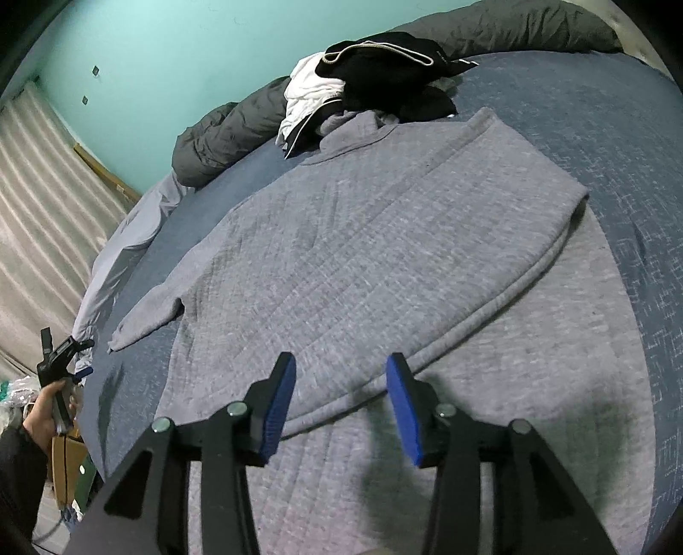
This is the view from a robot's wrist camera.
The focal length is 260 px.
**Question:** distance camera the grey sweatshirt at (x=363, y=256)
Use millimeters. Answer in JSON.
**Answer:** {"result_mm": 216}

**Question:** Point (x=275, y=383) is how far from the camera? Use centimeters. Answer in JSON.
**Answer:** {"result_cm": 9.3}

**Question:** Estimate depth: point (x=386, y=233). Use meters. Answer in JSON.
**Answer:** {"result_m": 0.216}

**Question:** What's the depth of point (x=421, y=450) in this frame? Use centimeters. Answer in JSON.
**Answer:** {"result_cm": 6.4}

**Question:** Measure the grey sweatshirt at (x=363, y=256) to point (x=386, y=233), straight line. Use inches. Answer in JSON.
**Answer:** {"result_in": 1.1}

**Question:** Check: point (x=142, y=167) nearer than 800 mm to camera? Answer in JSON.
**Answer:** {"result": false}

